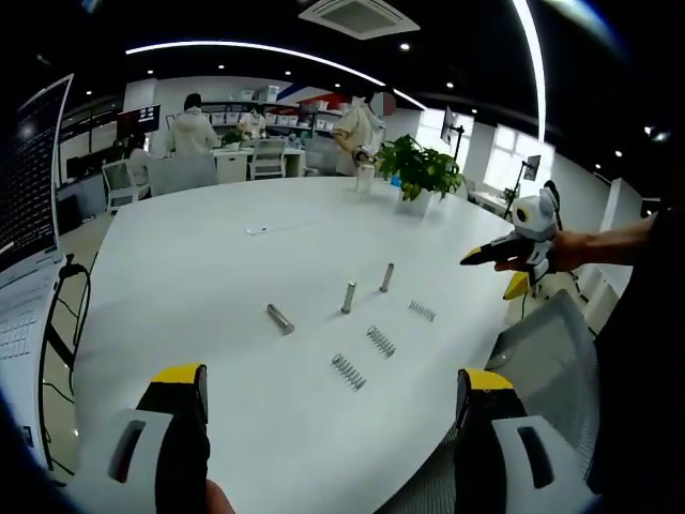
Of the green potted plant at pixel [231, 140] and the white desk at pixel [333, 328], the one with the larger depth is the green potted plant.
